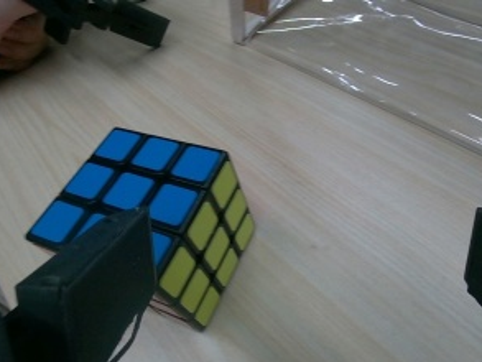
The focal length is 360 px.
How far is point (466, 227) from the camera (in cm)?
16.6
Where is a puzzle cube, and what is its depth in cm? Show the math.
Pixel: (160, 173)
Opposite edges: (80, 169), (238, 257)
Size in the image = sqrt((238 - 80)**2 + (257 - 169)**2) = 181 px
Actual size ~ 7.4 cm
Depth = focal length * actual size / size in the image = 360 * 7.4 / 181 = 14.7 cm
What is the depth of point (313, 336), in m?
0.148
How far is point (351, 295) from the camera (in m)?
0.156
